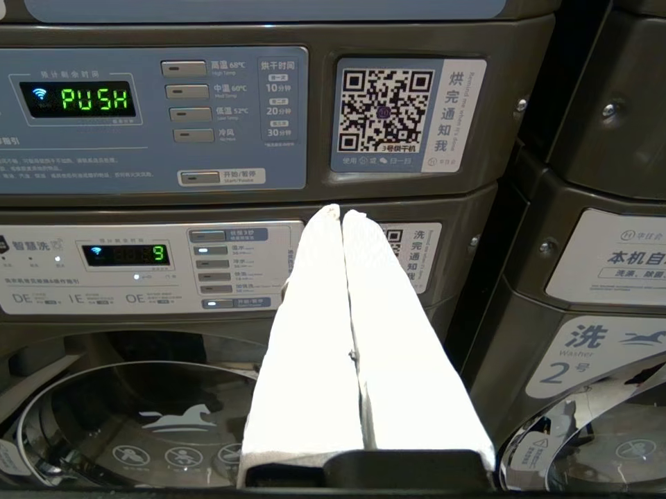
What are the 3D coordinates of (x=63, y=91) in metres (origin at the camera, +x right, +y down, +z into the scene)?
(-0.177, -0.104, 0.284)

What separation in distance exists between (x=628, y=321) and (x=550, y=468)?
1.064 feet

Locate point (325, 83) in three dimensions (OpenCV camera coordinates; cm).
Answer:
(-0.6, -11.1, 30.3)

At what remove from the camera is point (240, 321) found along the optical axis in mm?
441

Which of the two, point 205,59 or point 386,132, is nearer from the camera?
point 205,59

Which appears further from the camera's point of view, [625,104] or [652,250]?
[652,250]

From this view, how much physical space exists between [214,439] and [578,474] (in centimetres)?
57.5

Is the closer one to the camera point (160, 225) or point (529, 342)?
point (160, 225)

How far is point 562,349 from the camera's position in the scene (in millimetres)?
516

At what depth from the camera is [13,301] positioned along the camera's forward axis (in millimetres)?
406

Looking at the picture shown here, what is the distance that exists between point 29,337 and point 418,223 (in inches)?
15.92

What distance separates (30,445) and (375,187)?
596mm

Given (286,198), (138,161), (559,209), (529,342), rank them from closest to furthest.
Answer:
1. (138,161)
2. (286,198)
3. (559,209)
4. (529,342)

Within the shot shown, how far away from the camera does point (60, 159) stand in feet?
1.022

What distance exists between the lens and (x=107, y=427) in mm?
590

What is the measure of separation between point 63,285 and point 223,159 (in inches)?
8.07

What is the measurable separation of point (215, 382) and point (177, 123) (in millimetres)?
346

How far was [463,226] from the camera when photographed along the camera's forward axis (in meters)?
0.412

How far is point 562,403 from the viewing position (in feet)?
1.956

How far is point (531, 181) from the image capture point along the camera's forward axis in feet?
1.458

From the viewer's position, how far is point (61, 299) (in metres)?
0.404

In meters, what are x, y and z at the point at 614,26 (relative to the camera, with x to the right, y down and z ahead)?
(0.198, -0.158, 0.336)

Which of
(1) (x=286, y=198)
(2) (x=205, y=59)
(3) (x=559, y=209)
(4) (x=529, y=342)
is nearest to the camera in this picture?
(2) (x=205, y=59)
